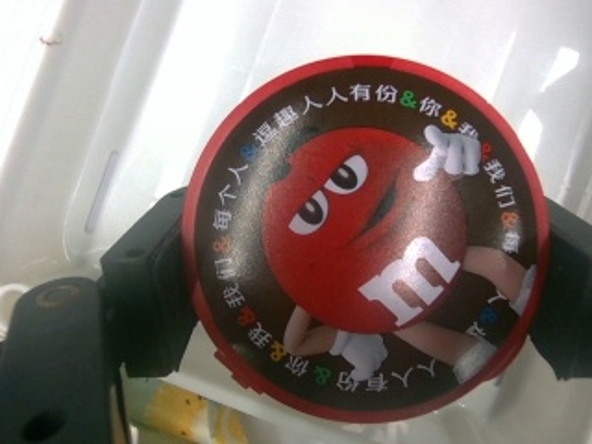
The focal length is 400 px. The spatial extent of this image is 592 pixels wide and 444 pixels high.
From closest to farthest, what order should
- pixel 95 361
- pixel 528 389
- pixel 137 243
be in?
pixel 95 361 → pixel 137 243 → pixel 528 389

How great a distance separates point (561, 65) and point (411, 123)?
0.118m

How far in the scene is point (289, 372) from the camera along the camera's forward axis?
8.2 cm

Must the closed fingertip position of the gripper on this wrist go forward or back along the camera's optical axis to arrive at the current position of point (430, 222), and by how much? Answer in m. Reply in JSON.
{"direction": "back", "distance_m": 0.033}

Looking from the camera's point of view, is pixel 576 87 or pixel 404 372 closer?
pixel 404 372

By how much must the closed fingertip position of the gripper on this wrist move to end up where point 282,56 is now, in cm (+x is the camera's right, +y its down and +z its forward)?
(-2.3, -6.8, 5.1)

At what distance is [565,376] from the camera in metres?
0.075

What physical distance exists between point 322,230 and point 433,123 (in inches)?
1.17

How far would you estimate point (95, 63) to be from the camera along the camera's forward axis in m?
0.154

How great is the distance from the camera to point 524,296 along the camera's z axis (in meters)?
0.077

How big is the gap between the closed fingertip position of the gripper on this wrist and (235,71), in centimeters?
9.2

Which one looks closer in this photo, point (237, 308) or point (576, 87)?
point (237, 308)

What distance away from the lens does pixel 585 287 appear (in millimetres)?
68

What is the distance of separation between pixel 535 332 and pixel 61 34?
0.529 ft

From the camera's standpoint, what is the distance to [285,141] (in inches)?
3.08

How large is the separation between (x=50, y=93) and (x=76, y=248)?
6.3cm

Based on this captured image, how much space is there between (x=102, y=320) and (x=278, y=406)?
0.078 metres

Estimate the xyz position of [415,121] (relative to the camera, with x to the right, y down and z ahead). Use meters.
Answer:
(0.023, -0.019, 0.076)

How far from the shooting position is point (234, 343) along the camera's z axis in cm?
8.3

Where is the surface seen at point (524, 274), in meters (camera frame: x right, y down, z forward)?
(0.046, 0.011, 0.077)

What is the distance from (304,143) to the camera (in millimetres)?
78

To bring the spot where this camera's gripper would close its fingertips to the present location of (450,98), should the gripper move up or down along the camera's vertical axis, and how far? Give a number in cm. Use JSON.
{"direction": "up", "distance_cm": 2.6}

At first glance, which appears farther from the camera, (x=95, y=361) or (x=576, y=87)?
(x=576, y=87)

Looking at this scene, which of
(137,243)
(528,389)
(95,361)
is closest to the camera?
(95,361)

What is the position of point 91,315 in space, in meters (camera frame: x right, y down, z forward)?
(-0.033, 0.015, 0.067)

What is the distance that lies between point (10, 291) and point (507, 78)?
19.3cm

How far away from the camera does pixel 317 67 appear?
0.076 m
